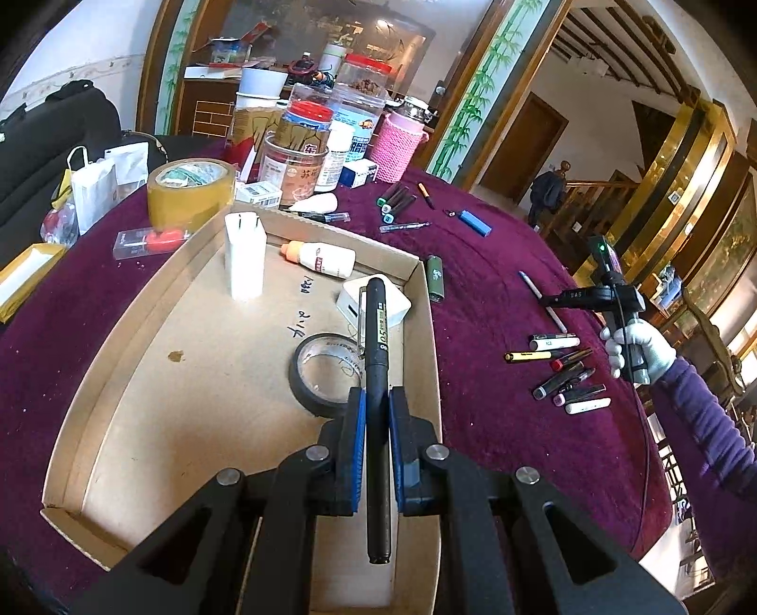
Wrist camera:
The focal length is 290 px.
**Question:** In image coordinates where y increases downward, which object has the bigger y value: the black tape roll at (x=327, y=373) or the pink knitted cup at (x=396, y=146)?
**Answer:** the black tape roll

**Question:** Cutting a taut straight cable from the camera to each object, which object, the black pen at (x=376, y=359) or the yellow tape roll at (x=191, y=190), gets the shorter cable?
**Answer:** the black pen

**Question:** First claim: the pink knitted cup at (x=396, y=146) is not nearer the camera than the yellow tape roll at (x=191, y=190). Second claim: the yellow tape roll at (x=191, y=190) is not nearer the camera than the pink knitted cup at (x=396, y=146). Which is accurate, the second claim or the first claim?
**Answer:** the first claim

